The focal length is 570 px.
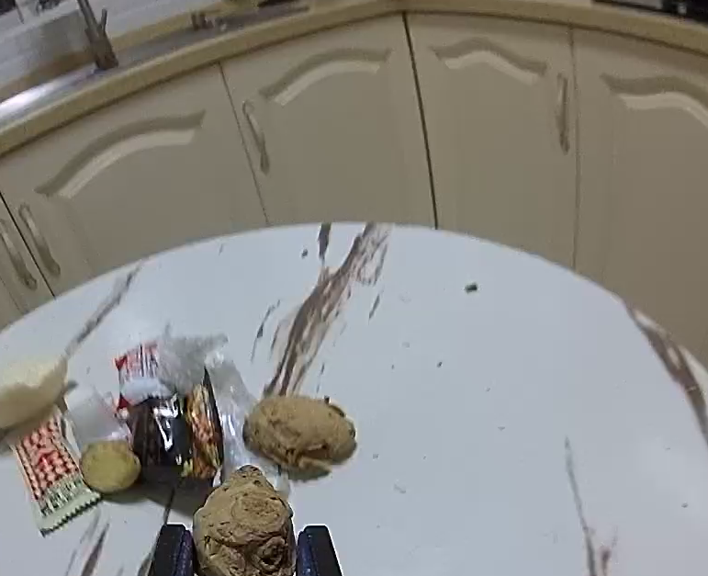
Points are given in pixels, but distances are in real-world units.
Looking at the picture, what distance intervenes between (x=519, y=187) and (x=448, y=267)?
32.26 inches

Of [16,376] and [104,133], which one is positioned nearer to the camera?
[16,376]

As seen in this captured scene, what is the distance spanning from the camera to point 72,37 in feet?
3.97

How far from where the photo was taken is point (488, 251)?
373mm

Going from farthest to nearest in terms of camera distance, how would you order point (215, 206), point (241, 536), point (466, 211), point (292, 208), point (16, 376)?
point (466, 211), point (292, 208), point (215, 206), point (16, 376), point (241, 536)

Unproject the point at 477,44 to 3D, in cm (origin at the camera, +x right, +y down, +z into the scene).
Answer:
(25.0, -47.0, 100.8)

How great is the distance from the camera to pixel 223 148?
1.00 meters

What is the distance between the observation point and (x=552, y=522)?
0.672 feet

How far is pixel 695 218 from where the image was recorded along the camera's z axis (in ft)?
2.62

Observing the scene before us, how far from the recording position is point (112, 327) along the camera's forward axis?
0.37 meters

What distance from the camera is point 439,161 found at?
126.7 cm

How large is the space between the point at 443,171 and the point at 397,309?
0.99 m

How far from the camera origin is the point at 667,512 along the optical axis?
7.77 inches

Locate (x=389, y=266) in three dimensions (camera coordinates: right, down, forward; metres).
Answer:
(0.024, -0.014, 0.374)

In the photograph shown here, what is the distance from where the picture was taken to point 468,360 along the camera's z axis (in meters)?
0.29

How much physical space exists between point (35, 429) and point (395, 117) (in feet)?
3.47

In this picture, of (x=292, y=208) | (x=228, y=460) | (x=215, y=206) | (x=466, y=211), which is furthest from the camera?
(x=466, y=211)

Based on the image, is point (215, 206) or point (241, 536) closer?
point (241, 536)

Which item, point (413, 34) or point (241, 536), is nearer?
point (241, 536)

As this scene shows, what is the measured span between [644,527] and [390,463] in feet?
0.38

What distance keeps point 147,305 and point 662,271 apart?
0.87 metres

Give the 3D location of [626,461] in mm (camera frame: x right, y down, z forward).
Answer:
(124, 68, 222)

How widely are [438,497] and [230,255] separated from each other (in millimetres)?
262
